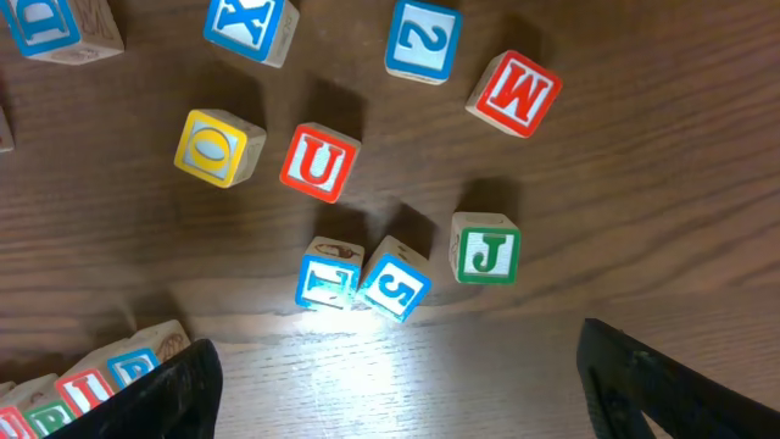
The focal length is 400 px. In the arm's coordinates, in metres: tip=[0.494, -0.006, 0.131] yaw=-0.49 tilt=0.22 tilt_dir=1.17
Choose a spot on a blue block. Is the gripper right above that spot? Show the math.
Blue block: pixel (396, 287)
Spot straight below the gripper: (392, 228)
Error right in the picture ~ 0.002 m
Error up in the picture ~ -0.024 m
Picture right, in the arm's axes = (cos(yaw), sin(yaw)) = (cos(-0.49), sin(-0.49)) = (0.882, -0.471)
Picture up, in the arm's axes = (-sin(yaw), cos(yaw)) = (0.471, 0.882)
Move = error right * picture right + error up * picture up = 0.002 * (0.882, -0.471) + (-0.024) * (0.471, 0.882) = (-0.010, -0.022) m
Target = tip + move = (0.494, -0.006) + (-0.010, -0.022) = (0.484, -0.028) m
Distance to move = sqrt((-0.010)**2 + (-0.022)**2) = 0.024 m
Lined up (within 0.02 m)? 0.024 >= 0.02, so no
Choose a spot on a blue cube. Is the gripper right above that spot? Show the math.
Blue cube: pixel (250, 26)
Spot straight below the gripper: (392, 228)
Error right in the picture ~ -0.063 m
Error up in the picture ~ 0.100 m
Picture right, in the arm's axes = (cos(yaw), sin(yaw)) = (cos(-0.49), sin(-0.49)) = (0.882, -0.471)
Picture up, in the arm's axes = (-sin(yaw), cos(yaw)) = (0.471, 0.882)
Move = error right * picture right + error up * picture up = -0.063 * (0.882, -0.471) + 0.100 * (0.471, 0.882) = (-0.008, 0.118) m
Target = tip + move = (0.494, -0.006) + (-0.008, 0.118) = (0.486, 0.112) m
Distance to move = sqrt((-0.008)**2 + 0.118**2) = 0.118 m
Lined up (within 0.02 m)? 0.118 >= 0.02, so no
